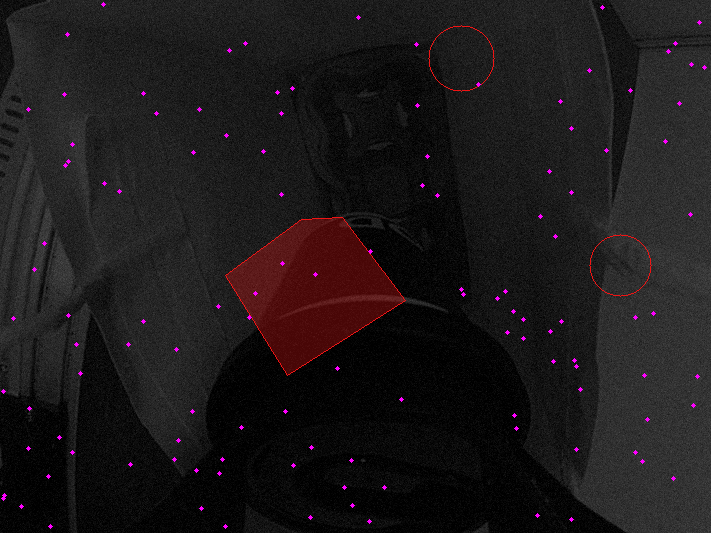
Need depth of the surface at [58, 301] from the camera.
23.2 centimetres
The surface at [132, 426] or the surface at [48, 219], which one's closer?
the surface at [48, 219]
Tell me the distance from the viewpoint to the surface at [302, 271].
11.4 centimetres
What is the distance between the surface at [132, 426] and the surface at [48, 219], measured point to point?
19.9 centimetres
